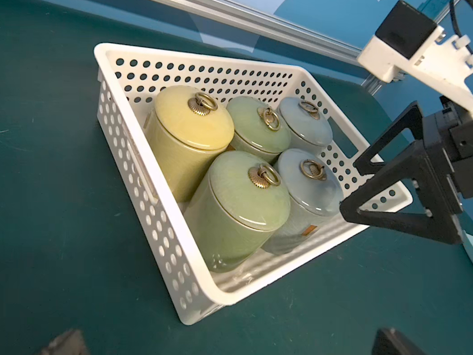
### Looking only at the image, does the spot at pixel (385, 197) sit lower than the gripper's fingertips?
No

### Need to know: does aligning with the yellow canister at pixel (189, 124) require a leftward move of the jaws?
Yes

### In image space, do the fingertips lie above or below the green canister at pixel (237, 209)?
Below

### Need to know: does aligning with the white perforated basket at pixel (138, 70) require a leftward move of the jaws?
Yes

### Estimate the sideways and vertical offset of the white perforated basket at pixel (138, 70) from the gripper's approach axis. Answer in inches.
3.9 in left, 0.9 in up

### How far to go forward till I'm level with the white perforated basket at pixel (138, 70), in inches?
About 10.5 in

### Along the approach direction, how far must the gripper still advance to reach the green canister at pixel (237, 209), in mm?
About 129 mm

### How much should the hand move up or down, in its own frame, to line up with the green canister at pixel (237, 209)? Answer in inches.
1.8 in down

